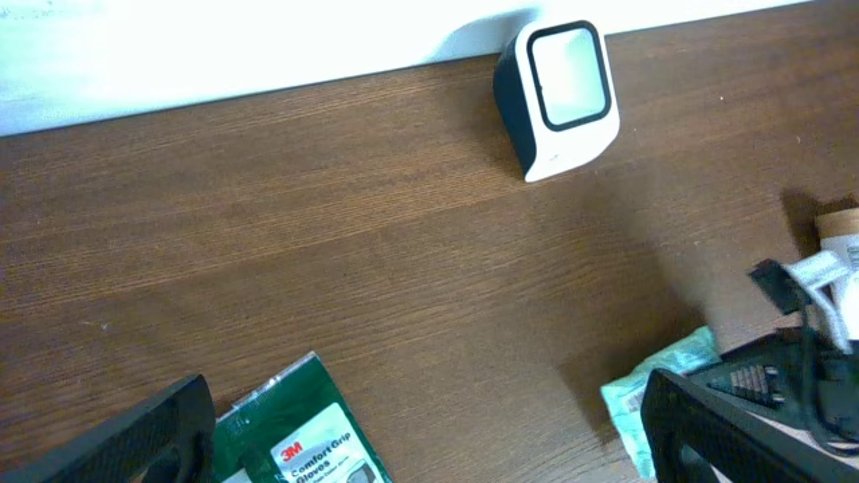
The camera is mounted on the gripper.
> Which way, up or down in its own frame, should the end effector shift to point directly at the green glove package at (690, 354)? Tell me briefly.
The gripper should go down.
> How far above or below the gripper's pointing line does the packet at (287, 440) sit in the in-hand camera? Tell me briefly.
Shift 214 millimetres down to line up.
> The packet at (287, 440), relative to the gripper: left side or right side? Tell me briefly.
Left, as far as I can tell.
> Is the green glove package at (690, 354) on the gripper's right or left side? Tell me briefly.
Right, judging by the image.
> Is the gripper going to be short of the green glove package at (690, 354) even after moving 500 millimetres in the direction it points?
No
